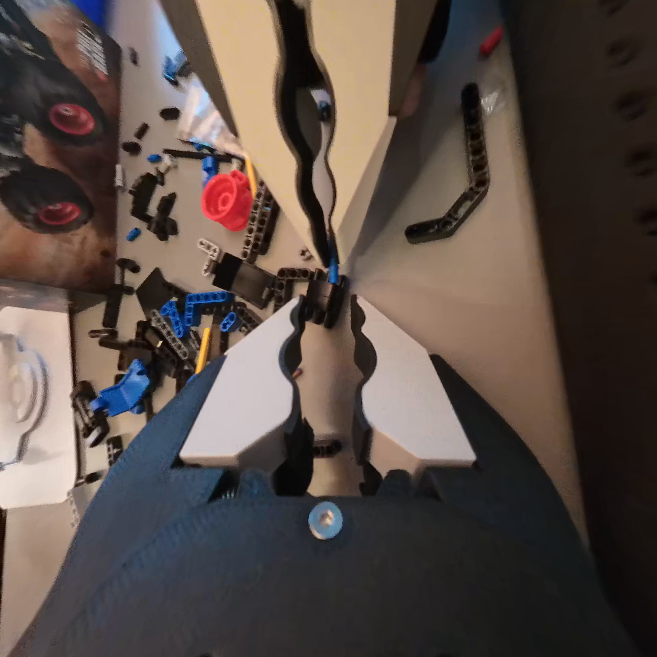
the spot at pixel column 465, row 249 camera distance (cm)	13.5
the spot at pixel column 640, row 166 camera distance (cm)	9.7
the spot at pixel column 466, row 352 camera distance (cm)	13.1
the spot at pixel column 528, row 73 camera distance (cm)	12.0
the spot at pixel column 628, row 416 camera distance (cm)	9.4
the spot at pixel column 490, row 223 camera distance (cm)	13.1
